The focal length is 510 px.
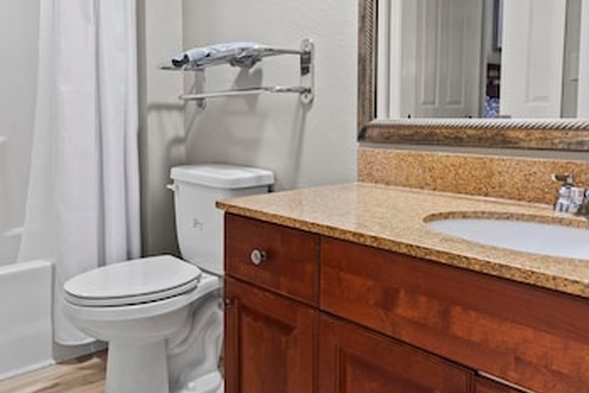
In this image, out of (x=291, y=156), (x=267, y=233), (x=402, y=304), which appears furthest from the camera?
(x=291, y=156)

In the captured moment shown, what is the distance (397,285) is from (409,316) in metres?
0.05

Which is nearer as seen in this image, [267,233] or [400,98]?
[267,233]

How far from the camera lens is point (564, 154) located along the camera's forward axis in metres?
1.26

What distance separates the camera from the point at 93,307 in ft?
5.15

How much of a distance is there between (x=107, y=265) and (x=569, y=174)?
162cm

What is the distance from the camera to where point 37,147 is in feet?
6.53

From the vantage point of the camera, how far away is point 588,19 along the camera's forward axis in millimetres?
1194

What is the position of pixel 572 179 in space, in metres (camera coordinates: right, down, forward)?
(0.60, -0.04, 1.24)

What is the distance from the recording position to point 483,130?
1.37 m

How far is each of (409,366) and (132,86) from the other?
64.5 inches

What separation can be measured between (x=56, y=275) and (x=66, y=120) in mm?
645

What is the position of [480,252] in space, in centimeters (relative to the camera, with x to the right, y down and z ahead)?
(28, 8, 86)

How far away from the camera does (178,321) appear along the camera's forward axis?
173cm

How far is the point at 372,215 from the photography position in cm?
115

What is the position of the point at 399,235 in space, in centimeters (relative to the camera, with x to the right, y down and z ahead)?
(18, 7, 96)

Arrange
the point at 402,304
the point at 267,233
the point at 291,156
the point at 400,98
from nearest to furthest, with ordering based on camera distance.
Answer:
the point at 402,304, the point at 267,233, the point at 400,98, the point at 291,156

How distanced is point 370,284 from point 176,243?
5.03ft

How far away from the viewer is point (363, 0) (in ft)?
5.03

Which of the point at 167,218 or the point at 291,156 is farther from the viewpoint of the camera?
the point at 167,218

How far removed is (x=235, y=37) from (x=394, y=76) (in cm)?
75

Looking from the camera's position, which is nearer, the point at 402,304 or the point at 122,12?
the point at 402,304

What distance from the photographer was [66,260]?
78.3 inches
